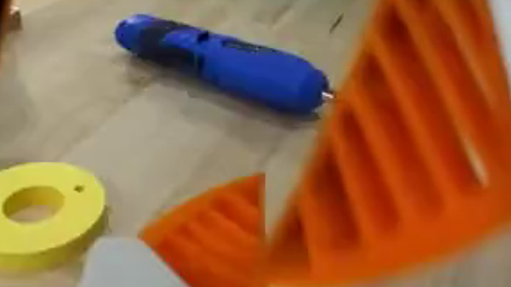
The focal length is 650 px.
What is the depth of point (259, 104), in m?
0.544
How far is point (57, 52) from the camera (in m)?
0.604
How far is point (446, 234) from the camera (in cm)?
12.3
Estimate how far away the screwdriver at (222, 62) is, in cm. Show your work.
Real span ≈ 4.2 cm
Edges: (215, 85), (231, 38)
Span in the image = √((231 − 215)² + (85 − 38)²) = 50 px
Distance = focal length × real span ÷ span in the image = 650 × 4.2 ÷ 50 = 54.6 cm
